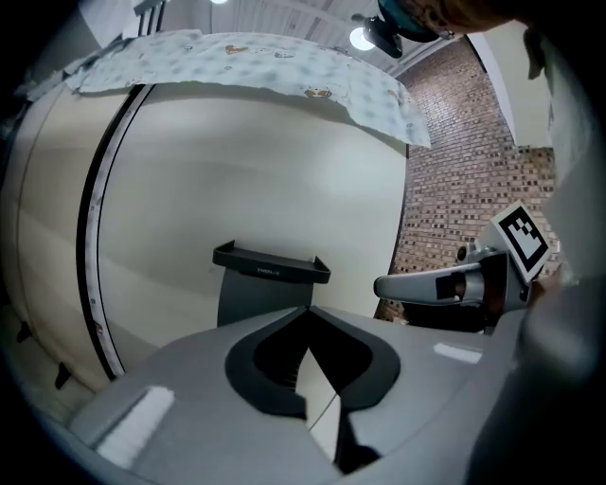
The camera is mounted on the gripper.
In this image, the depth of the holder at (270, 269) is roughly 0.19 m.
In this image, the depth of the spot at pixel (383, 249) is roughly 0.35 m.
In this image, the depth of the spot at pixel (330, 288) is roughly 0.32 m.
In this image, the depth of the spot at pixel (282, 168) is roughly 0.29 m.
